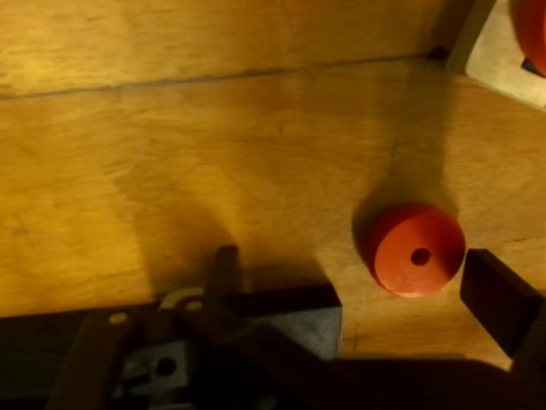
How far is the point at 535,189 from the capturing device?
0.161 m

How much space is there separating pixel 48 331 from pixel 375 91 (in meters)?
0.140

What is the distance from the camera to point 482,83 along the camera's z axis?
133 mm

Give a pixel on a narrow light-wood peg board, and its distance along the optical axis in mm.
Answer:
[503,66], 129 mm

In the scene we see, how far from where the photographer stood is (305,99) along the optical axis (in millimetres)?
137

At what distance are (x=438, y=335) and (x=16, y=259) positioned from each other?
170mm

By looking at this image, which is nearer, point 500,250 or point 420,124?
point 420,124

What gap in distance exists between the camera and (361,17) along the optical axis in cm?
13.0

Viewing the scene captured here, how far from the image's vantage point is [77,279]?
0.151m

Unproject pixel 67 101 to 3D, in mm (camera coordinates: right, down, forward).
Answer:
(-63, -32, 128)

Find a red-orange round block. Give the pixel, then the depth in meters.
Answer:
[418, 250], 0.156 meters

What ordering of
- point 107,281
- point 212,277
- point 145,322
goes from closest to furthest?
1. point 145,322
2. point 212,277
3. point 107,281

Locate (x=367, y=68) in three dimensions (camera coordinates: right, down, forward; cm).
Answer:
(3.1, -4.4, 13.6)

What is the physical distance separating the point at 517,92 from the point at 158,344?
132 millimetres

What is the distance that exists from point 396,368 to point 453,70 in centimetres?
9.5

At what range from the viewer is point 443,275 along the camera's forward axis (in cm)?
15.7

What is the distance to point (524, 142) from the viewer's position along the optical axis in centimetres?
15.3

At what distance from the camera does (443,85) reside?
0.464 ft
